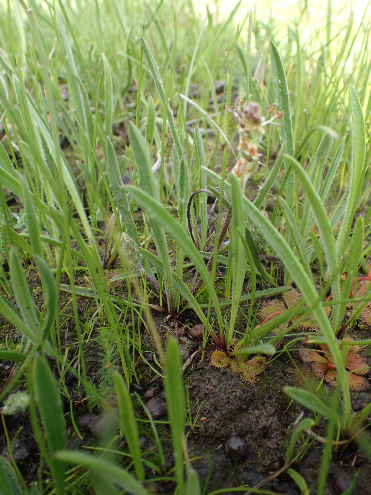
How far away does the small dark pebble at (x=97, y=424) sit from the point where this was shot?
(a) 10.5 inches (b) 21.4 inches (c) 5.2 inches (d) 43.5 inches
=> c
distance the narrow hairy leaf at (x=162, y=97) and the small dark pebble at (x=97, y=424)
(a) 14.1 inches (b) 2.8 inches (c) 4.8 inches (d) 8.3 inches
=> c
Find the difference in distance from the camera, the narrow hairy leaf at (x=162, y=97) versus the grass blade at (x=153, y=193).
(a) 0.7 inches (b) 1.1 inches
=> b
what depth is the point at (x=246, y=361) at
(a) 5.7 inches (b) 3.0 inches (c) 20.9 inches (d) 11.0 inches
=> a
